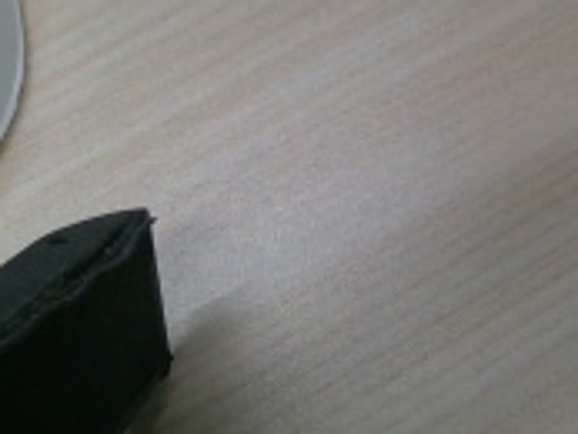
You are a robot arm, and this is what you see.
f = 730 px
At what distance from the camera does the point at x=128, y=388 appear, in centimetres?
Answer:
8.6 cm
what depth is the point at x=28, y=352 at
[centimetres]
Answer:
7.2 cm
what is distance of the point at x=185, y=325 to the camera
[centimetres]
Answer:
11.0 cm
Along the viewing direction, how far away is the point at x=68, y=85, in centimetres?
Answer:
13.2 cm
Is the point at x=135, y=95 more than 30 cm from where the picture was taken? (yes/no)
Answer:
no
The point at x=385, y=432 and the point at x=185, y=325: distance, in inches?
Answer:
1.3 in
